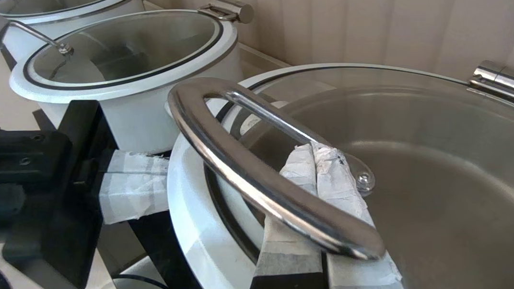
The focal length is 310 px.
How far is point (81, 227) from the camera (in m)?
0.163
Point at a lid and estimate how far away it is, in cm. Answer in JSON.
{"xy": [124, 53], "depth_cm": 56.3}
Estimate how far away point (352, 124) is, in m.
0.322
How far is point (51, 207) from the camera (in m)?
0.145
